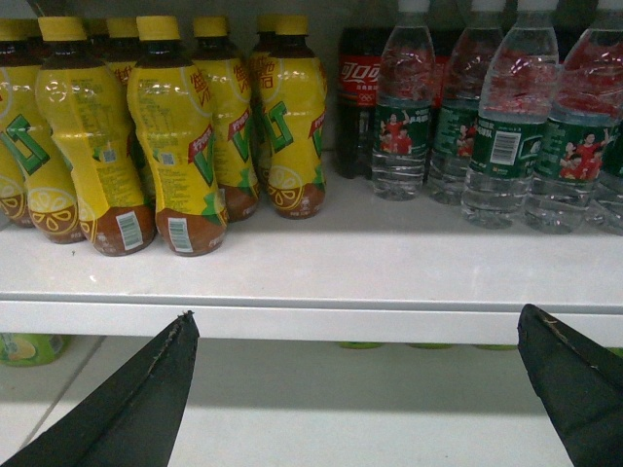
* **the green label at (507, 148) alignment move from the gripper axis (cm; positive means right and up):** [+17.3, -4.3]
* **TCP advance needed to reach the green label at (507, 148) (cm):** 29.3
